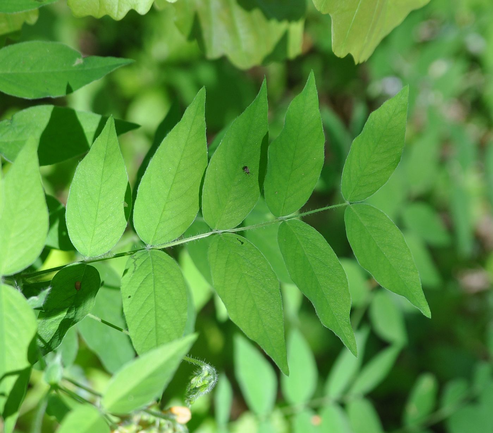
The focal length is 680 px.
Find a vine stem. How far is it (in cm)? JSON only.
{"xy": [186, 239], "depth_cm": 17.8}
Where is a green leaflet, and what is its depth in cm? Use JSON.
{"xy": [173, 179], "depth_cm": 17.1}
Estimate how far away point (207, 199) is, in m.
0.175
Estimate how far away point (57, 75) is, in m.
0.187
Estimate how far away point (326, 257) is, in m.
0.174
